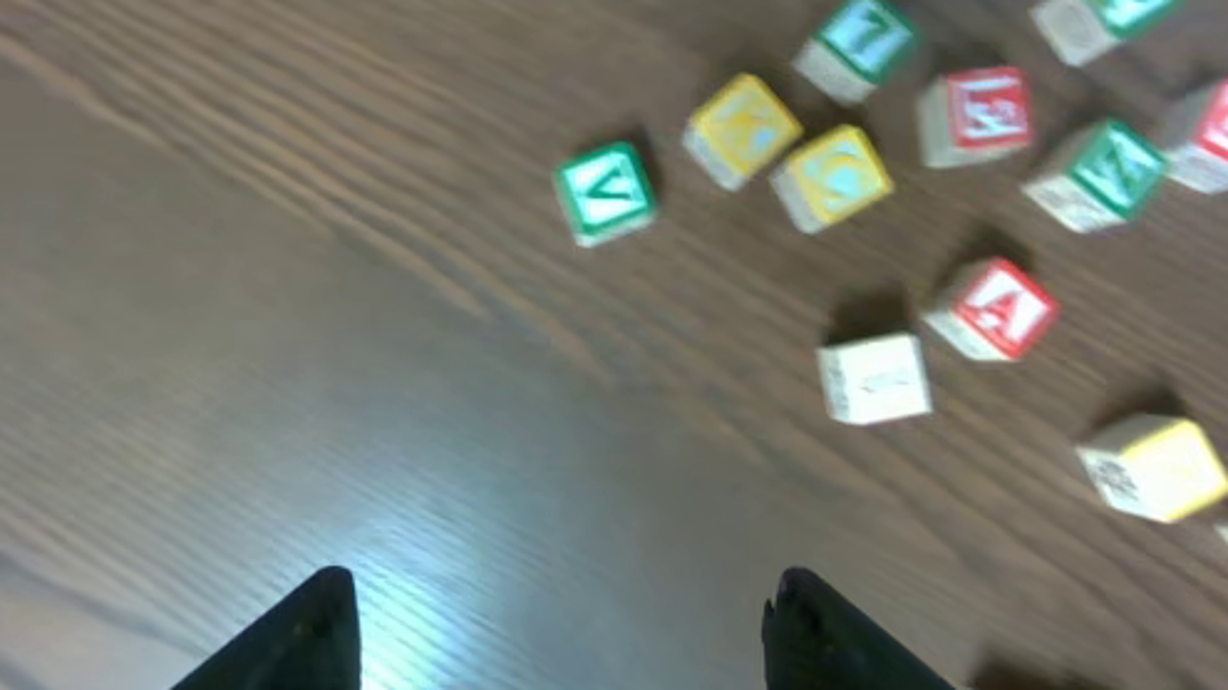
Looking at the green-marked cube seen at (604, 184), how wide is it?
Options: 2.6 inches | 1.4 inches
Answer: 1.4 inches
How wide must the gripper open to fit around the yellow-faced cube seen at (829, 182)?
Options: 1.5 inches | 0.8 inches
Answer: 1.5 inches
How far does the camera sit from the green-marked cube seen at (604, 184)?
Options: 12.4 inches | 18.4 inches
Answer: 12.4 inches
